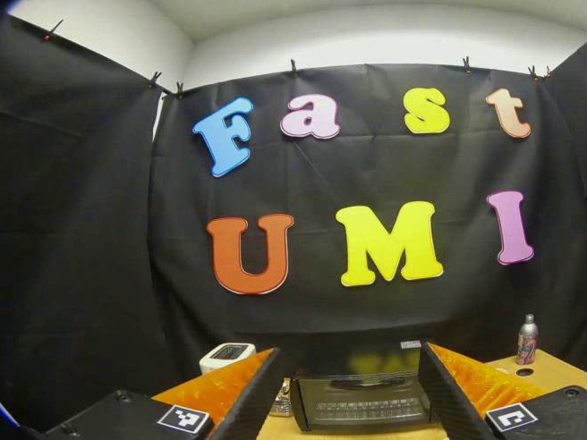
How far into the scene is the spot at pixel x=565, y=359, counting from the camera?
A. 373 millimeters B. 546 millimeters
B

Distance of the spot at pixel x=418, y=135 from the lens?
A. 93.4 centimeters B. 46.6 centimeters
A

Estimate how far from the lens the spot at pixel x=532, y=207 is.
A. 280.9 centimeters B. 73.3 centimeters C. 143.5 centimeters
B

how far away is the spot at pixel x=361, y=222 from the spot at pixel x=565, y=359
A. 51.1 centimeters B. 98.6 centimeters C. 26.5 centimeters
B

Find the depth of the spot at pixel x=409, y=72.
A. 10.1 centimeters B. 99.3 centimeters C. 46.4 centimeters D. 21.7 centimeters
B

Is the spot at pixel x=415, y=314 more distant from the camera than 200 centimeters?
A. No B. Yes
A

